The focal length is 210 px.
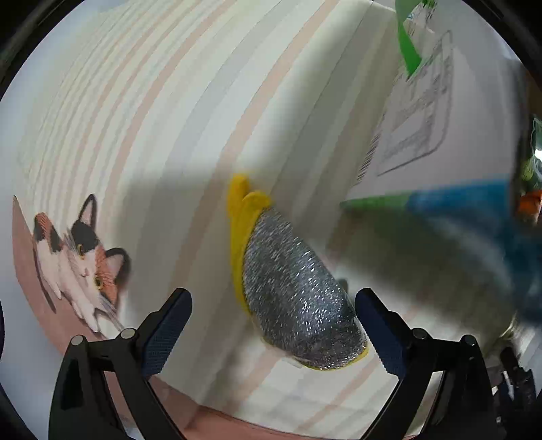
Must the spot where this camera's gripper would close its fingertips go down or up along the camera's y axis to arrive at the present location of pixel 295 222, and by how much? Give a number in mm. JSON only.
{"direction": "up", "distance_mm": 37}

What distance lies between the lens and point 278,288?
0.090 metres

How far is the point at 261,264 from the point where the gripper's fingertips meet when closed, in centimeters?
4.3

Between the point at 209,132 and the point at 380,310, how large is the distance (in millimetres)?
122

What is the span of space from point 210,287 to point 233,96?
0.106m

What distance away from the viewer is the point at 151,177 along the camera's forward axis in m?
0.105

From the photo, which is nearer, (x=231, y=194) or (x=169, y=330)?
(x=169, y=330)

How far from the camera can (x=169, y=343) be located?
75 millimetres

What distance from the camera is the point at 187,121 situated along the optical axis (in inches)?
3.94

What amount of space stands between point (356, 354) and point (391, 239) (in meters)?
0.064

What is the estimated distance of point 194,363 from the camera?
0.374ft

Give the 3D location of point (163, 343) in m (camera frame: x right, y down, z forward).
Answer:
(-0.047, 0.050, 0.071)

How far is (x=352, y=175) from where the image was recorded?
0.100m

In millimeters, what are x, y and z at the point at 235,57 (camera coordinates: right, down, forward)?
(-22, -102, 93)

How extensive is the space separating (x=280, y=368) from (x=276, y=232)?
0.293 feet

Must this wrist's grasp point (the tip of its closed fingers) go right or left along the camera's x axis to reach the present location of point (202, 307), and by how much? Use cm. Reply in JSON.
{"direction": "left", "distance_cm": 4.0}

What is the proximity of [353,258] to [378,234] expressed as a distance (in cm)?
1.9

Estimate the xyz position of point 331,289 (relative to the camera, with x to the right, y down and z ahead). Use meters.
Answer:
(0.027, 0.028, 0.089)

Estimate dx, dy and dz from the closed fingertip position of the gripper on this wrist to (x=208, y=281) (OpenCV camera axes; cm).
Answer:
(-3.4, -0.5, -2.3)

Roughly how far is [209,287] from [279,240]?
0.049 meters

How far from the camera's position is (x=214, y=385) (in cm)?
11.6

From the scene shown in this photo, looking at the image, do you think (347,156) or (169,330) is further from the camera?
(347,156)

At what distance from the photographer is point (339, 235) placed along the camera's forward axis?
103 millimetres

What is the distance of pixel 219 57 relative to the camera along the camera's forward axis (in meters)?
0.093
